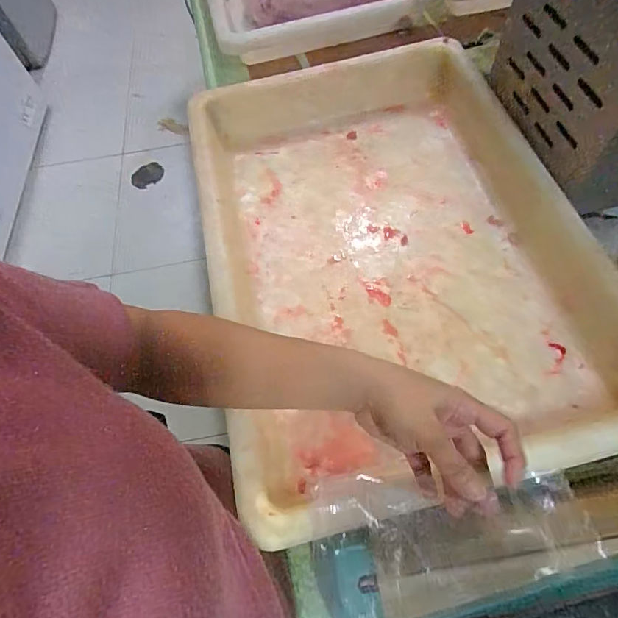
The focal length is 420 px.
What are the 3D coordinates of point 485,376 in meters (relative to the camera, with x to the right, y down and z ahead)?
(0.194, 0.073, 0.468)

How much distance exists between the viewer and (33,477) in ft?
0.518

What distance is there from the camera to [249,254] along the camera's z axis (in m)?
0.549

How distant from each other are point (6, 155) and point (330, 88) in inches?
65.42

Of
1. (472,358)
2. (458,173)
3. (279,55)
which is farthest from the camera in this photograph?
(279,55)

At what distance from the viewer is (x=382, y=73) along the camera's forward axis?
621mm

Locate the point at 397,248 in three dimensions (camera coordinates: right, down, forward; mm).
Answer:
(117, -81, 550)

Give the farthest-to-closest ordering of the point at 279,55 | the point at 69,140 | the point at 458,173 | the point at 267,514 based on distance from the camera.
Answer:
the point at 69,140 → the point at 279,55 → the point at 458,173 → the point at 267,514

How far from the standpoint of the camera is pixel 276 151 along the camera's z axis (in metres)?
0.642

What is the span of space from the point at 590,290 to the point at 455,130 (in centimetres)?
30.7

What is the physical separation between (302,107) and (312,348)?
0.444m

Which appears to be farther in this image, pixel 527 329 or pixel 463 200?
pixel 463 200

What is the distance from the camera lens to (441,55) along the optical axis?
600mm

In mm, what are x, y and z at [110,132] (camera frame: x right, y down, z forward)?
(-835, -749, 1757)

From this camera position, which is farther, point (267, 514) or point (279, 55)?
point (279, 55)

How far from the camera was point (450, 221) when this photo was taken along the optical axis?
55.3 centimetres

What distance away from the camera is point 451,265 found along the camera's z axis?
52.9cm

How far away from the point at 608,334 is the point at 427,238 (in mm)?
225

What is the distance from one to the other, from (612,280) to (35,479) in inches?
20.41

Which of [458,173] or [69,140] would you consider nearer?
[458,173]

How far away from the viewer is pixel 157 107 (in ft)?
5.953

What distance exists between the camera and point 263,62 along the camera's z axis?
0.753 meters

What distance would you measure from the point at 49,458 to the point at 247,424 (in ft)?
0.799
